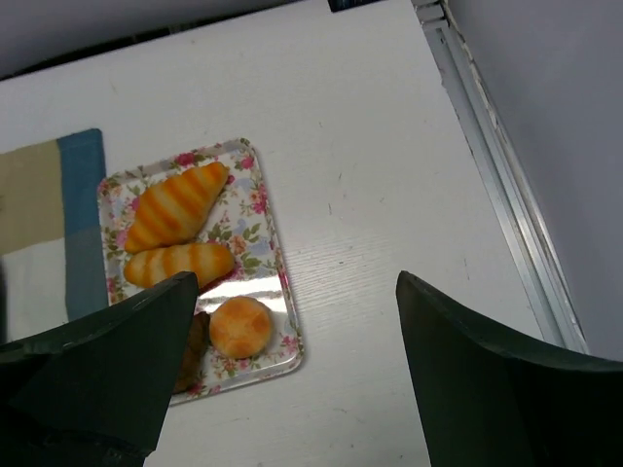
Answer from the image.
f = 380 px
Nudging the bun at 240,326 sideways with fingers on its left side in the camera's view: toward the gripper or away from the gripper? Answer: toward the gripper
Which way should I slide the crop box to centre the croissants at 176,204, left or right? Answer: left
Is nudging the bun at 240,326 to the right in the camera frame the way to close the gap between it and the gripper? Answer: yes
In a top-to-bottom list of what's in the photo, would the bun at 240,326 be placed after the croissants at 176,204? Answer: yes
